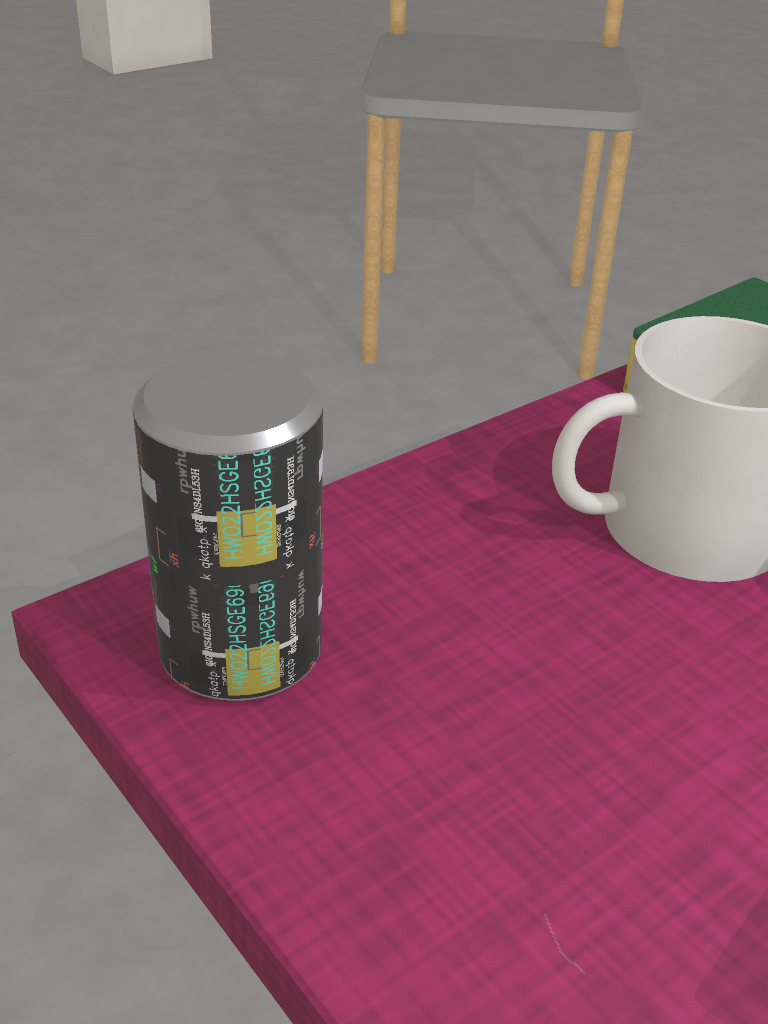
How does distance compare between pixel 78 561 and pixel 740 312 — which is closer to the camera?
pixel 740 312

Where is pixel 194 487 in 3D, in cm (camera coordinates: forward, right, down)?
(39.0, -6.4, -0.8)

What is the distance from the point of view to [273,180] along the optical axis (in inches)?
108.01

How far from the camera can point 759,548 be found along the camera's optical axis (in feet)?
1.694

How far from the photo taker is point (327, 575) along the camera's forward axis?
517mm

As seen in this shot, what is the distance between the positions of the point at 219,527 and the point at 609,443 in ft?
0.923

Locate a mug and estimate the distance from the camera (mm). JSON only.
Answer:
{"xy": [685, 451], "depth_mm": 490}

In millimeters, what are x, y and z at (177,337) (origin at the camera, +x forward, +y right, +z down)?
(2094, -373, -315)

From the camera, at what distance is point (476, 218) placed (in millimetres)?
2597

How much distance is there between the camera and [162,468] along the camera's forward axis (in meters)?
0.392

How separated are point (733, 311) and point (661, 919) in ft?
1.259

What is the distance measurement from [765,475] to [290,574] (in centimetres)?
21.0

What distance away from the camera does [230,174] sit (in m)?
2.766

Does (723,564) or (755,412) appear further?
(723,564)

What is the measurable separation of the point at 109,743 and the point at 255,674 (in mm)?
61

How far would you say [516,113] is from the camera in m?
1.758

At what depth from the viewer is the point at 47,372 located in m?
1.977

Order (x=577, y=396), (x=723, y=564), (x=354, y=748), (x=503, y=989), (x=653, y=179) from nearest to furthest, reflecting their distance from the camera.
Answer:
(x=503, y=989) < (x=354, y=748) < (x=723, y=564) < (x=577, y=396) < (x=653, y=179)
